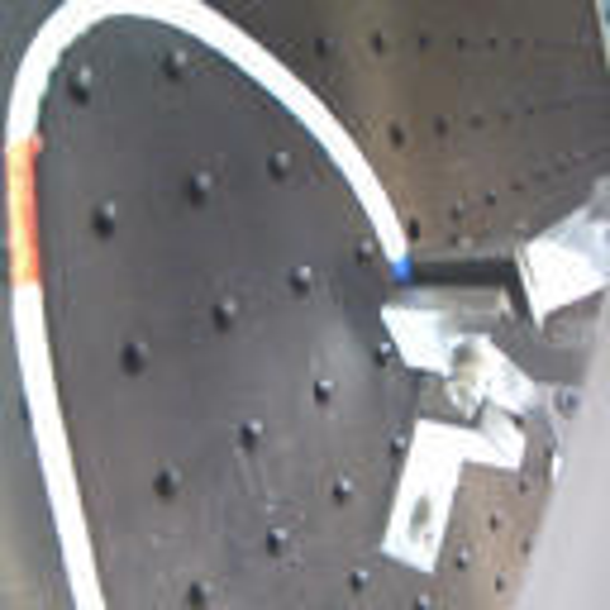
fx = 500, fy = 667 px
point (297, 35) depth (from camera): 141 mm
camera depth of point (579, 178): 252 mm
depth reading for point (383, 116): 161 mm
point (383, 116) to point (407, 97) straight line: 15 mm
point (407, 97) distance to camera: 168 mm
farthest of point (178, 416) and point (307, 207): point (307, 207)
